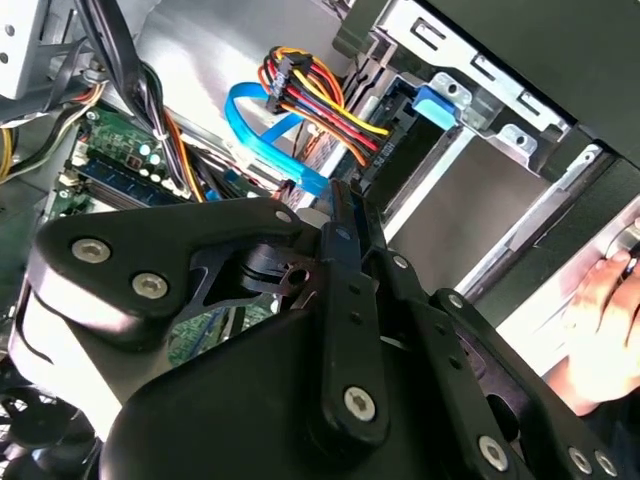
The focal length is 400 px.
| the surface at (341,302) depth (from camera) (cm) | 8.6 |
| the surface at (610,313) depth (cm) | 34.9 |
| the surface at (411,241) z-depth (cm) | 29.3 |
